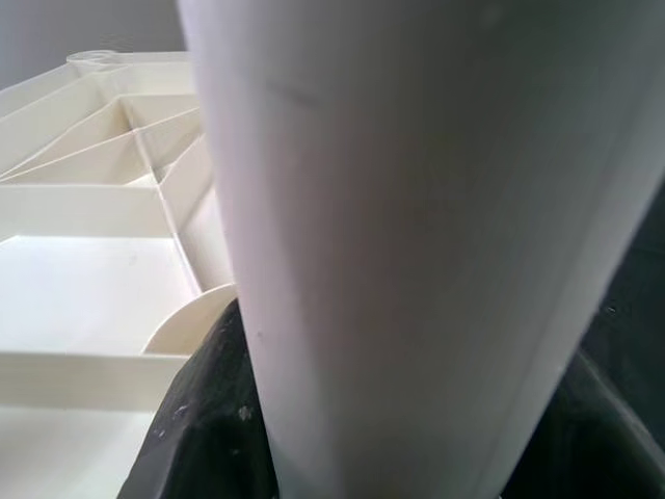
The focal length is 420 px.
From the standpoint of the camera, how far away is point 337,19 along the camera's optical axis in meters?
0.04

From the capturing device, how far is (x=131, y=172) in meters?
0.29

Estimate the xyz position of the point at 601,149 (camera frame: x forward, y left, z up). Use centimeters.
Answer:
(4.7, -3.0, 1.1)

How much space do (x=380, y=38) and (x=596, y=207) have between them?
3.3cm

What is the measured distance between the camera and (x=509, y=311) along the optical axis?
0.06m

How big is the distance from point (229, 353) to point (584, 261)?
0.05m

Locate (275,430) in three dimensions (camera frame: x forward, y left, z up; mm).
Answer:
(60, 8, -26)

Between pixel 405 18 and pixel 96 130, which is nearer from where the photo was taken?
pixel 405 18

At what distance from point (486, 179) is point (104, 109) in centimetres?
39.3

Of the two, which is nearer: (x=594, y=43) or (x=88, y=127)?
(x=594, y=43)

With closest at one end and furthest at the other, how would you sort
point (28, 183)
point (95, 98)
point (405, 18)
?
point (405, 18)
point (28, 183)
point (95, 98)

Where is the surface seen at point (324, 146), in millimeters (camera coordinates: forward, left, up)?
(46, 1, 11)

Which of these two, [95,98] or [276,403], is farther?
[95,98]

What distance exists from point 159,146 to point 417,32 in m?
0.32

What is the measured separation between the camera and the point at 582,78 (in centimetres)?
4.3

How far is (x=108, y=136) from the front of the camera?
33.6 cm

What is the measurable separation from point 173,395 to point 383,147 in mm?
45

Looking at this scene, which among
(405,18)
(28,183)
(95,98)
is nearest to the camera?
(405,18)

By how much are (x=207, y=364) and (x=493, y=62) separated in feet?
0.18

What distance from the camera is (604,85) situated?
43mm

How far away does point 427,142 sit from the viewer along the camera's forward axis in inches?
1.76

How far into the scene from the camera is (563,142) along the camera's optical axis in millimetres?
46

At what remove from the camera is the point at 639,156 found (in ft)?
0.16
